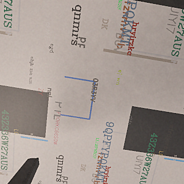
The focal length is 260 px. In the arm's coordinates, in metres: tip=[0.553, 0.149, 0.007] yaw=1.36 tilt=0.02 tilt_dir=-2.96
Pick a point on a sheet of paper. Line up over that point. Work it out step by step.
Sheet of paper: pixel (107, 100)
Where the gripper would land: (114, 138)
Gap right in the picture ≈ -0.005 m
Gap up in the picture ≈ 0.033 m
Picture right, in the arm's axes = (cos(yaw), sin(yaw)) = (cos(1.36), sin(1.36)) = (0.209, 0.978)
Picture up, in the arm's axes = (-sin(yaw), cos(yaw)) = (-0.978, 0.209)
Move = gap right · picture right + gap up · picture up = -0.005 · (0.209, 0.978) + 0.033 · (-0.978, 0.209) = (-0.033, 0.002) m
Target = tip + move = (0.553, 0.149) + (-0.033, 0.002) = (0.520, 0.151) m
Length of the move = √((-0.033)² + 0.002²) = 0.033 m
Already lined up (within 0.02 m)? 0.033 ≥ 0.02, so no
